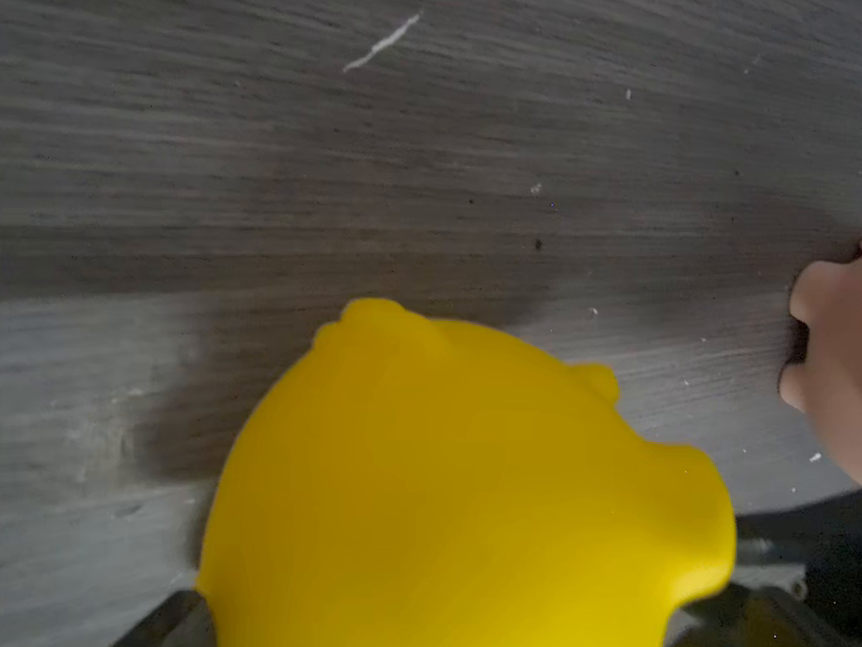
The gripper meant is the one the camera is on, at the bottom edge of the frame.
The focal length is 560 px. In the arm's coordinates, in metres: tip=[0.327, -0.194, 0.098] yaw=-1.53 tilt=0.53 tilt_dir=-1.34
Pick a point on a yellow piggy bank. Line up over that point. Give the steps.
Yellow piggy bank: pixel (461, 548)
Going straight down, the gripper lands at: (468, 622)
Gap right in the image ≈ -0.004 m
Gap up in the image ≈ 0.021 m
Image right, in the arm's axes = (cos(yaw), sin(yaw)) = (cos(-1.53), sin(-1.53)) = (0.041, -0.999)
Image up, in the arm's axes = (-sin(yaw), cos(yaw)) = (0.999, 0.041)
Move = gap right × image right + gap up × image up = -0.004 × (0.041, -0.999) + 0.021 × (0.999, 0.041) = (0.021, 0.005) m
Target = tip + move = (0.327, -0.194) + (0.021, 0.005) = (0.348, -0.189) m
Length of the move = √(0.021² + 0.005²) = 0.022 m
Lined up before moving (within 0.02 m)? 0.022 ≥ 0.02, so no
